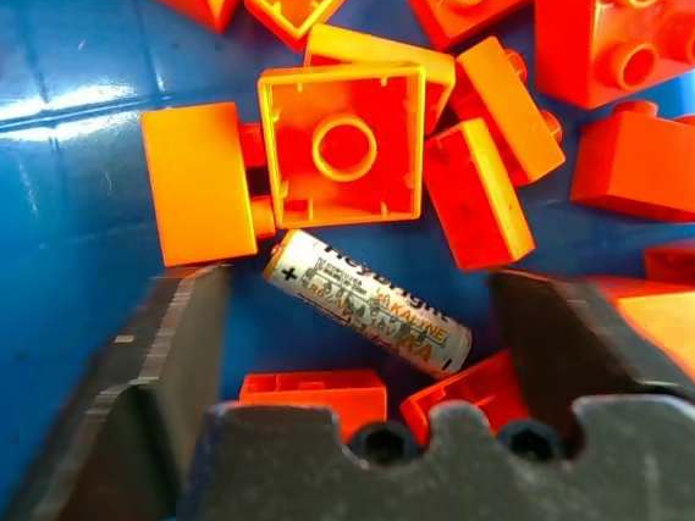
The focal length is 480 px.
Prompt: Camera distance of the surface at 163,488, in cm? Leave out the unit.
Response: 6.7

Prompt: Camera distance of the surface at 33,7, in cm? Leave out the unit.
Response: 10.2

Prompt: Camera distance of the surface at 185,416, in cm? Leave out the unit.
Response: 6.8

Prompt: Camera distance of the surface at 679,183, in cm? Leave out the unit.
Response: 10.8

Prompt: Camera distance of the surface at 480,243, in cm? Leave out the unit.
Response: 10.6

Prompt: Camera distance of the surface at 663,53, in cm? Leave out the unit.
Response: 10.2

